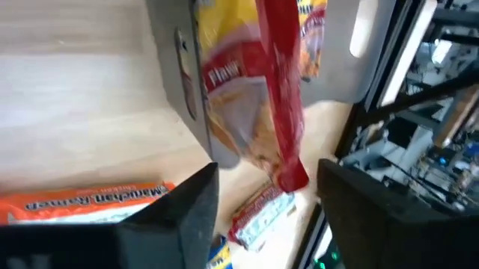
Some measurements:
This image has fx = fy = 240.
What is the forward (approach-axis) distance from the jaw tips to the orange packet at <83, 203> (inches)?
About 2.4 inches
how far up or down should you move the gripper, in its own frame, to line up on the orange packet at <83, 203> (inches)?
Down 2.3 inches
How far do I need to slide sideways to line up with the orange packet at <83, 203> (inches)?
Left 5.2 inches
